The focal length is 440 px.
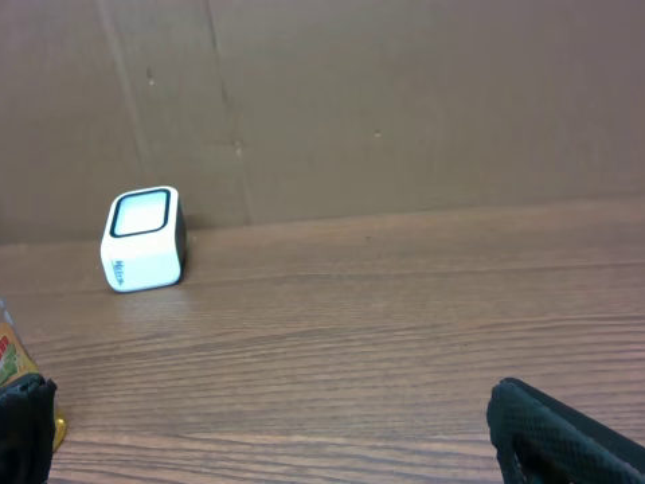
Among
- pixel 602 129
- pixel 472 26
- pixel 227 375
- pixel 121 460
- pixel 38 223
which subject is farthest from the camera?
pixel 38 223

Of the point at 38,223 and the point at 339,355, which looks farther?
the point at 38,223

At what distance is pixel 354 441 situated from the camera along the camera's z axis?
298 mm

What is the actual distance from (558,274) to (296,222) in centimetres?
33.6

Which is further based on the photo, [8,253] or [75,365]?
[8,253]

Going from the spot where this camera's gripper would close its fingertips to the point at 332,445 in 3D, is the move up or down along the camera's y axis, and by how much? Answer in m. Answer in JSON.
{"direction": "down", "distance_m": 0.103}

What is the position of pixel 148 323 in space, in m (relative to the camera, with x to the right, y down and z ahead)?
(-0.184, 0.086, 0.444)

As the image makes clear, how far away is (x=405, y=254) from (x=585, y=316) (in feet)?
0.61

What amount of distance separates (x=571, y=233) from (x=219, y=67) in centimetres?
47.2

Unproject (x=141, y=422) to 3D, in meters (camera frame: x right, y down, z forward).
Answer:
(-0.140, 0.141, 0.326)

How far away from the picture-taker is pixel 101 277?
21.51 inches

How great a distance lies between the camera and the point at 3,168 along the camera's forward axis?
0.64 m

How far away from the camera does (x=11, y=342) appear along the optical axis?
0.897 ft

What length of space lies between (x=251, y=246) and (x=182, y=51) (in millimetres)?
270

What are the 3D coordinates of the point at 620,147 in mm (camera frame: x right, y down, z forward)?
(367, -118, 572)

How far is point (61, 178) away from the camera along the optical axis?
0.64 m

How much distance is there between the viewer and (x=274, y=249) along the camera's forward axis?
56.9 centimetres

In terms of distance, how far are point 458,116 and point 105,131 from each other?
485mm

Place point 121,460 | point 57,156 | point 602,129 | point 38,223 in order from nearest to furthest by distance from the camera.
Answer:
point 121,460
point 602,129
point 57,156
point 38,223

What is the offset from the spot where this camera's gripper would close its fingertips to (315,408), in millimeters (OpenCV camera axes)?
(3, 90, 233)

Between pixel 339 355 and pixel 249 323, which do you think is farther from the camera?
pixel 249 323

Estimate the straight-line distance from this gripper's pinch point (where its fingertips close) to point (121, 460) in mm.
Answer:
271

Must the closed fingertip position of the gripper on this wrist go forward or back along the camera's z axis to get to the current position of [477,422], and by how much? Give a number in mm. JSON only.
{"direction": "forward", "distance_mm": 210}

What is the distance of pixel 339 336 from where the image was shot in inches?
15.71

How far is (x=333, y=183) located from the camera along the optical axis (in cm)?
61.4

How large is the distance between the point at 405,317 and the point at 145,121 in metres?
0.44

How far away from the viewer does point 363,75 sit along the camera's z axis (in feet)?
1.81
